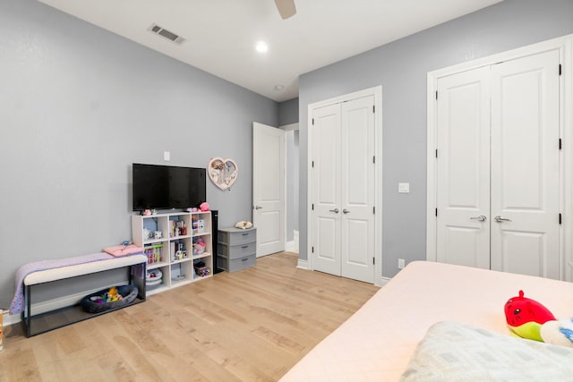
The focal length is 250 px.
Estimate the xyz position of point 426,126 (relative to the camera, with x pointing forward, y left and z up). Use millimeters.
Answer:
(2775, -1526, 702)

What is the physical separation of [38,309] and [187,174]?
1920 millimetres

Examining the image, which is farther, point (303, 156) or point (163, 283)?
point (303, 156)

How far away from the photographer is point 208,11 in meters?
2.51

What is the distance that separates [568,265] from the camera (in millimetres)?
2115

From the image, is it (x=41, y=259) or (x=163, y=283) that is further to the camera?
(x=163, y=283)

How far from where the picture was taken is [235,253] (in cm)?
373

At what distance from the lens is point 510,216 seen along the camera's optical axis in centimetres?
235

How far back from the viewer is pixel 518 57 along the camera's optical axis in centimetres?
231

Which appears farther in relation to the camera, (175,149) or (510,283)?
(175,149)

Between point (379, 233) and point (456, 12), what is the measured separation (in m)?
2.43

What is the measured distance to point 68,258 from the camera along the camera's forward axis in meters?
2.53

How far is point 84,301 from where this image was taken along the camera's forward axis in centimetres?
245

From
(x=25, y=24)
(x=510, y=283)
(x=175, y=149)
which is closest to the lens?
(x=510, y=283)

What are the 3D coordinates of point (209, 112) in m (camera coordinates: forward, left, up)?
(3.84, 1.15, 1.19)

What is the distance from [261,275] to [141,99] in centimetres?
272

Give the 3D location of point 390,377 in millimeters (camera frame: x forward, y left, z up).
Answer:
(733, -300, -536)

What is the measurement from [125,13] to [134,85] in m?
0.73

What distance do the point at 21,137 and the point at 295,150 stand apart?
4.87 m

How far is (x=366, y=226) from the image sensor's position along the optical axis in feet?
10.6

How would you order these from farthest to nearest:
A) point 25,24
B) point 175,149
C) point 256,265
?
point 256,265, point 175,149, point 25,24

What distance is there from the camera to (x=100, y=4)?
2.43m

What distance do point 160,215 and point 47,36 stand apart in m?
2.01
